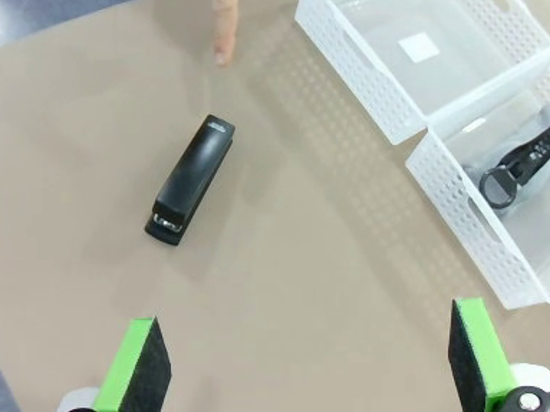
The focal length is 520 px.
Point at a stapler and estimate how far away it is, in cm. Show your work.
Location: (191, 180)
Edge pixels: (157, 239), (221, 120)
Apparent size = √((221 - 157)² + (239 - 120)²) = 135 px
Physical size ≈ 11.9 cm
Distance from the camera = focal length · physical size / apparent size = 520 · 11.9 / 135 = 45.8 cm
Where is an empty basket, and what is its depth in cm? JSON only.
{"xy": [342, 53], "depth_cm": 54.6}
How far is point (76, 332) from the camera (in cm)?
39.4
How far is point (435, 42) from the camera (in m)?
0.639
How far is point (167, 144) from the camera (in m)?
0.486
